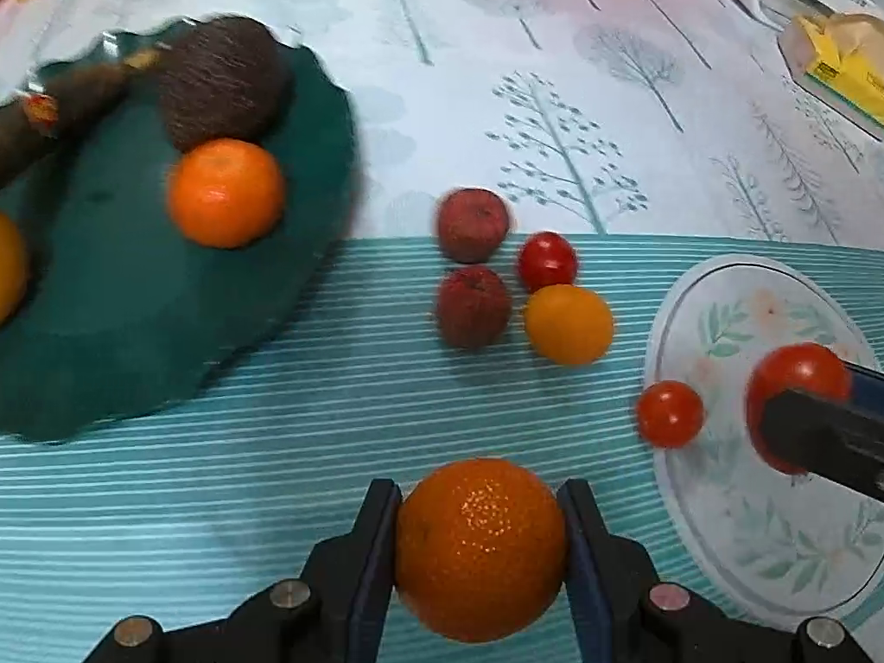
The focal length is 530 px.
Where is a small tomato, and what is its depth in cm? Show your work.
Location: (548, 261)
Opposite edges: (515, 267), (576, 253)
Span in pixels = sqrt((576 - 515)**2 + (267 - 253)**2) = 63 px
Real span ~ 2.6 cm
Depth = focal length * real span / span in pixels = 530 * 2.6 / 63 = 21.9 cm
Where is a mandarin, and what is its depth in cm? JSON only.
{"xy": [225, 194], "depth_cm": 17.4}
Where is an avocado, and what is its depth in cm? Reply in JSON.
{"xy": [223, 79], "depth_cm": 17.9}
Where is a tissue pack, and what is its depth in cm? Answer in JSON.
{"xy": [849, 65], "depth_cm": 36.6}
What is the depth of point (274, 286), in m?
0.180
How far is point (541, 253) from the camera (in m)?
0.212
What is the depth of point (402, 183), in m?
0.237
